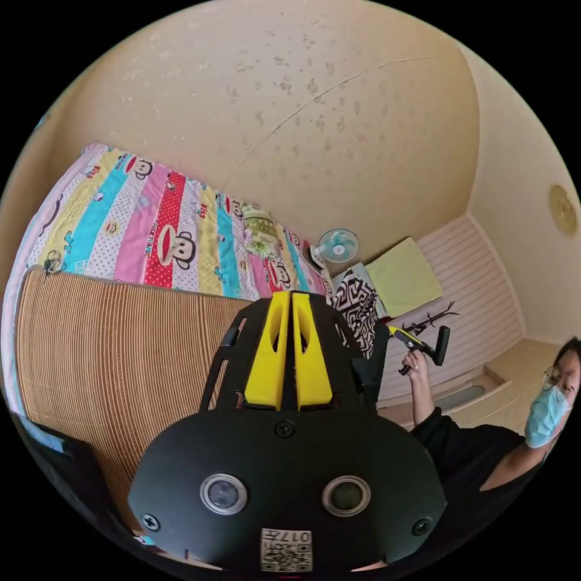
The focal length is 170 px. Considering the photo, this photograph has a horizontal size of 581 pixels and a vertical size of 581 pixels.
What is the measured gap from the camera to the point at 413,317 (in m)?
2.272

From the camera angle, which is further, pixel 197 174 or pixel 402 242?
pixel 402 242

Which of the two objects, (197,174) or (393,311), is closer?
(197,174)

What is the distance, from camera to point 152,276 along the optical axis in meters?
0.471

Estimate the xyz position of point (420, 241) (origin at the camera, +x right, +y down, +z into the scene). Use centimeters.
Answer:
(224.4, -99.4, 244.4)

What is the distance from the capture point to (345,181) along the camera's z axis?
1226mm

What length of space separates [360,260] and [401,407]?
2547 millimetres

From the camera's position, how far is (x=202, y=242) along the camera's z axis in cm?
72.6

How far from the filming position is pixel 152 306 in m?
0.438

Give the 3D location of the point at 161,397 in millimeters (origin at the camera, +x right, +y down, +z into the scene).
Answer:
(-378, 283, 340)

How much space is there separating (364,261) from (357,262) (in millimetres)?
164

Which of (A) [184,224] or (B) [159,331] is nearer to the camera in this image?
(B) [159,331]

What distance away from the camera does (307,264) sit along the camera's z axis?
5.187 ft

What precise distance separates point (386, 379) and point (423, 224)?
2.612 meters

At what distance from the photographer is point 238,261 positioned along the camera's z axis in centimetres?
89.1

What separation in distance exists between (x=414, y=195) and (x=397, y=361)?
8.004 feet

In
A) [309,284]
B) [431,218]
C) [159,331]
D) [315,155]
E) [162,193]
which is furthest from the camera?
[431,218]

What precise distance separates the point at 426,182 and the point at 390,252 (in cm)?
126.6

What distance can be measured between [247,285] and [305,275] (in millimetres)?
663

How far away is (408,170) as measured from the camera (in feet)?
3.821

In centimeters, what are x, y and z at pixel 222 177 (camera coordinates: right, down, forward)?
(-48.5, -80.1, 91.0)

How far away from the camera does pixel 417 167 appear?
3.738 ft

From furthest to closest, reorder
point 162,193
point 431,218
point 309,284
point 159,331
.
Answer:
1. point 431,218
2. point 309,284
3. point 162,193
4. point 159,331
